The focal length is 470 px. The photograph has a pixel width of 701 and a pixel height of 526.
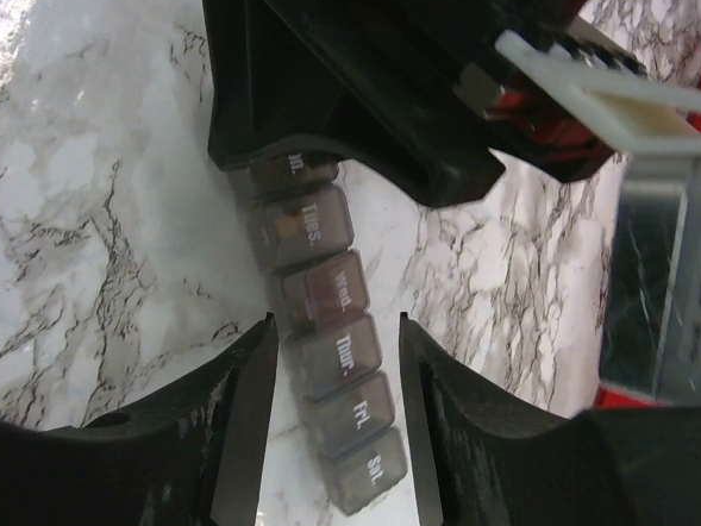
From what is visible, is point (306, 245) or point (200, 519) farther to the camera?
point (306, 245)

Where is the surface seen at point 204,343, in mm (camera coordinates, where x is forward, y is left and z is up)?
(195, 61, -34)

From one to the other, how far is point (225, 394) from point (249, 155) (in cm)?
8.9

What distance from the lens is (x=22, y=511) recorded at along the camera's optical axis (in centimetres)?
4.1

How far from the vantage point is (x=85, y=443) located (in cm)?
4.5

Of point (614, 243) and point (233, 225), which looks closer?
point (614, 243)

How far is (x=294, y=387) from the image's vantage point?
0.213 metres

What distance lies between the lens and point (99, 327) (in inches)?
6.94

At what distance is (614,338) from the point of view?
0.077 metres

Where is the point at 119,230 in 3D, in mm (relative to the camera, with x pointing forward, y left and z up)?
(179, 88, 12)

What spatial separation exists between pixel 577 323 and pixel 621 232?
274mm

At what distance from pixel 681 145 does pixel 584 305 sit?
0.927 ft

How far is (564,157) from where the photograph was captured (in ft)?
0.359

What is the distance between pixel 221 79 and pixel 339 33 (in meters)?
0.071

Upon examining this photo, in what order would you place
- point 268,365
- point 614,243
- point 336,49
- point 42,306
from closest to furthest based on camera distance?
point 614,243, point 336,49, point 268,365, point 42,306

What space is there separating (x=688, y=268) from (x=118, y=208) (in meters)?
0.179

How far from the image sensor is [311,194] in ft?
0.622

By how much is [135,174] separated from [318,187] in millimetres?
71

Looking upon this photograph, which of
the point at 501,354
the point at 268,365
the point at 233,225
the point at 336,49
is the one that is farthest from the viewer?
the point at 501,354

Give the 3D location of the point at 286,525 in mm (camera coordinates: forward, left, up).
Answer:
(215, 30, -122)

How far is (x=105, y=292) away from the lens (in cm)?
17.7

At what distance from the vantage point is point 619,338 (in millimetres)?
77

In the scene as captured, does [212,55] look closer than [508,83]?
No
